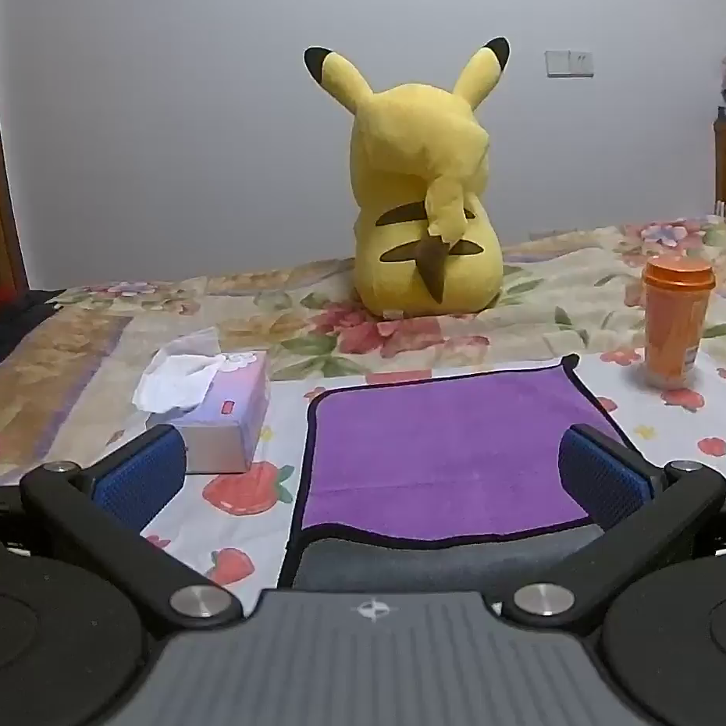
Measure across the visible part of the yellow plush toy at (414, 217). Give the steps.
Physical size ≈ 36.1 cm
Endpoints: (408, 84), (420, 314)
Apparent size = √((420 - 408)² + (314 - 84)²) = 230 px
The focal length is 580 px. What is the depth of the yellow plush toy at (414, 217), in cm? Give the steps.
Distance from the camera = focal length · physical size / apparent size = 580 · 36.1 / 230 = 91.0 cm
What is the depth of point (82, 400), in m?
0.667
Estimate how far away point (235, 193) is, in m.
1.874
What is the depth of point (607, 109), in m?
1.847
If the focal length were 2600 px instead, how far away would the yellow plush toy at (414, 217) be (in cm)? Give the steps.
Distance from the camera = focal length · physical size / apparent size = 2600 · 36.1 / 230 = 408.1 cm
